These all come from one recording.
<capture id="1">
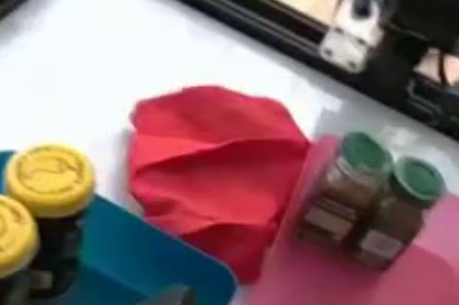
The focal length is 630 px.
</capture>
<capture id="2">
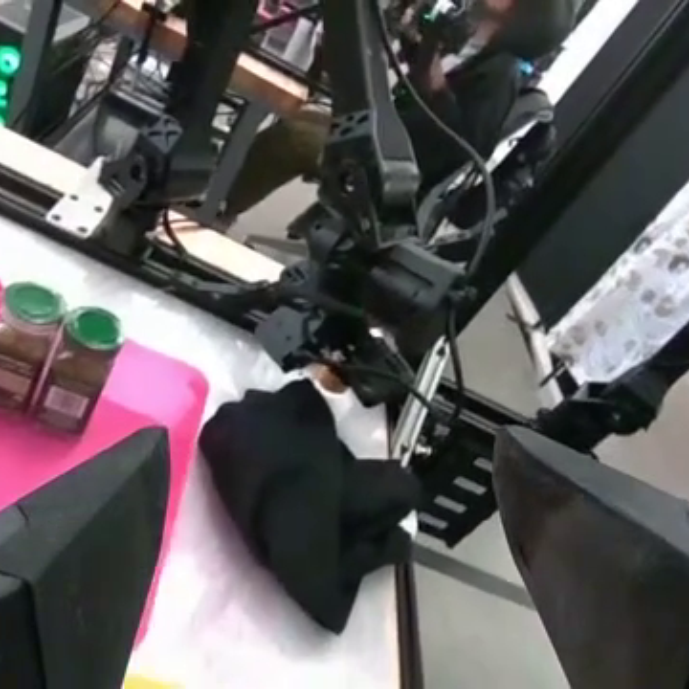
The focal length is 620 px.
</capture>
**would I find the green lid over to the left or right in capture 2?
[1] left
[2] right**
1

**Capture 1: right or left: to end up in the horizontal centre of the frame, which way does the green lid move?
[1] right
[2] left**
2

